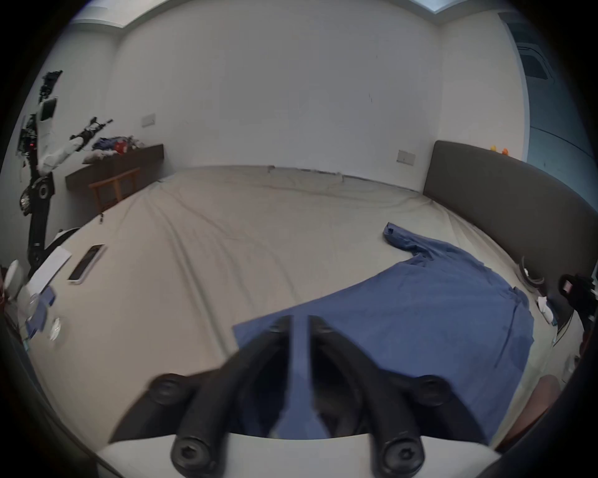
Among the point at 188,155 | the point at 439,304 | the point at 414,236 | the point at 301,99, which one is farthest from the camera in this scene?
the point at 188,155

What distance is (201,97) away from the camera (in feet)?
2.937

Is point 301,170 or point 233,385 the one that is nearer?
point 233,385

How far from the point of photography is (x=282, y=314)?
235mm

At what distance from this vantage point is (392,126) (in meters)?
1.038

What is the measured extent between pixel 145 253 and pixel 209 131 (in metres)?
1.163

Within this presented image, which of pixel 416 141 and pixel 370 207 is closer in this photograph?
pixel 370 207

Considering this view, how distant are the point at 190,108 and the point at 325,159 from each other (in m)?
1.116

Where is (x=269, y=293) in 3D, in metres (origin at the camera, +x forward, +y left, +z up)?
(0.268, 0.046, -0.084)

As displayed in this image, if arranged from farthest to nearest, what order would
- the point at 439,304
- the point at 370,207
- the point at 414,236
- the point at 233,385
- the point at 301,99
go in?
the point at 301,99 > the point at 370,207 > the point at 414,236 > the point at 439,304 > the point at 233,385

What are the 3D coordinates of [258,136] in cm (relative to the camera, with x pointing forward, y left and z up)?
(109.9, 28.4, 72.9)

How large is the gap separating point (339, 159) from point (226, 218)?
103.0 centimetres

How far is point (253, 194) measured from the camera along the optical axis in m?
0.654

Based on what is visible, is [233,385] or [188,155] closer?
[233,385]

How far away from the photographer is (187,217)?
45.0cm

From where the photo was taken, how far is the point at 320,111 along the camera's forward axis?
1.010 metres

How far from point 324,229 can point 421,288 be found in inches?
11.03

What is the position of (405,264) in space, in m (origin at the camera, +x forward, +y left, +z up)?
(0.365, -0.248, -0.056)

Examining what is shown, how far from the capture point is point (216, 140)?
108.6cm

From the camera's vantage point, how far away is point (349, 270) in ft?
1.095

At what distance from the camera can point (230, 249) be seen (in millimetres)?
351

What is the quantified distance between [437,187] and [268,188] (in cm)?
127.4

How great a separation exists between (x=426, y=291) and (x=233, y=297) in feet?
1.184
